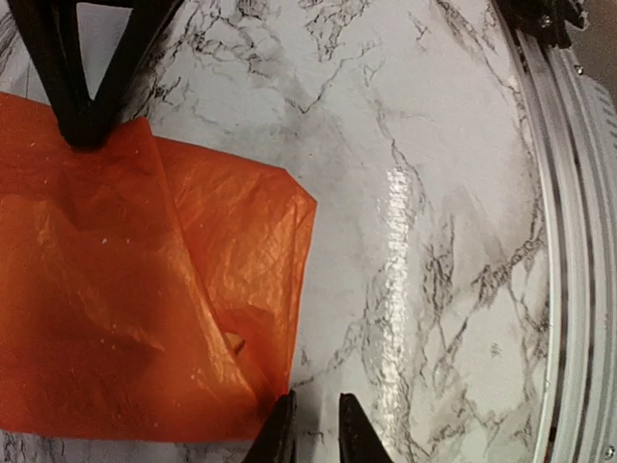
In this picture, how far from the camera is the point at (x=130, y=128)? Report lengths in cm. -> About 10.9 cm.
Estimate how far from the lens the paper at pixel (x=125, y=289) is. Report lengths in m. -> About 0.090 m.
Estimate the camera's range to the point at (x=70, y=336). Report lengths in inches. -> About 3.3 in.
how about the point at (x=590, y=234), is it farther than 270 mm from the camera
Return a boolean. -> False
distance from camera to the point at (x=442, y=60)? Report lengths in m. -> About 0.149 m.
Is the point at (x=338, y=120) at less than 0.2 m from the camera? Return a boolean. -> True
